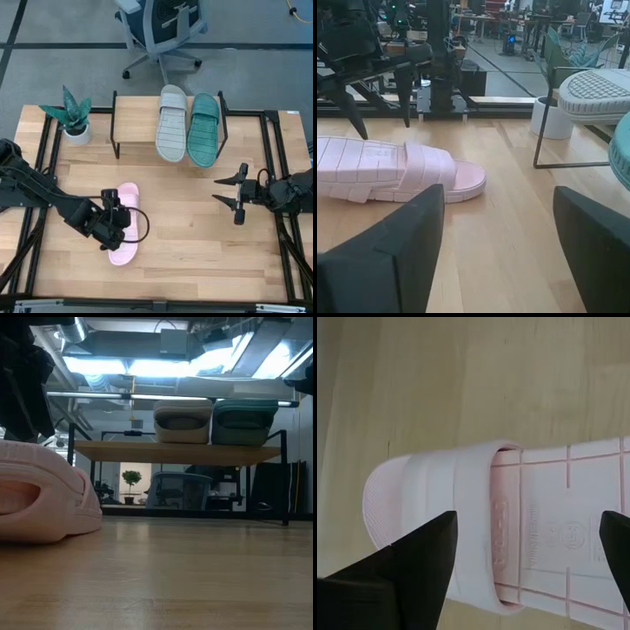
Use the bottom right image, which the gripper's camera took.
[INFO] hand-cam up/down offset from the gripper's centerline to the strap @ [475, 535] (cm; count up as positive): -2.2
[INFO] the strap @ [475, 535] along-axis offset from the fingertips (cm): 2.8
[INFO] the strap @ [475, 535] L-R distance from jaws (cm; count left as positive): 2.1
